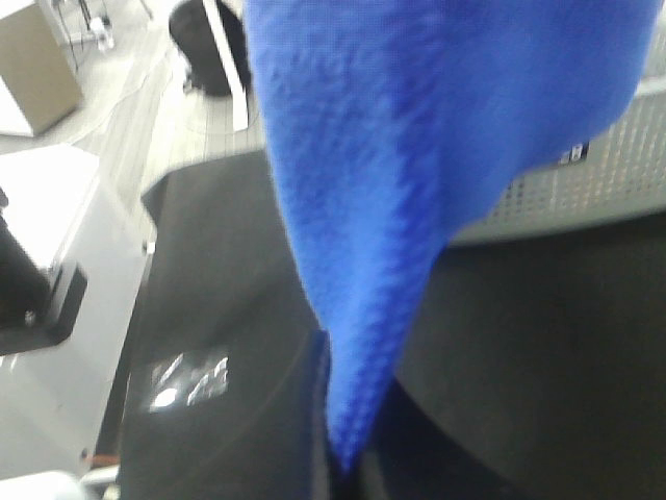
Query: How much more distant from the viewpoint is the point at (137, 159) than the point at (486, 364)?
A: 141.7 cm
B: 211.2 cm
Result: A
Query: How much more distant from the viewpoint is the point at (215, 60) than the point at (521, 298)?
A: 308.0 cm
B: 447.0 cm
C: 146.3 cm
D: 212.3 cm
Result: C
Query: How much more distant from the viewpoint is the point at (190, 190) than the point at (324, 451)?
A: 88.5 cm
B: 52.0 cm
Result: B
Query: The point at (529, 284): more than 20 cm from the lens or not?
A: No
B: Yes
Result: B
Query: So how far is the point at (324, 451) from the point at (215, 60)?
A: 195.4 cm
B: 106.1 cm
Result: A
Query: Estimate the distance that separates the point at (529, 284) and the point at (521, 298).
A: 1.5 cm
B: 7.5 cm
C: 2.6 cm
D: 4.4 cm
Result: A
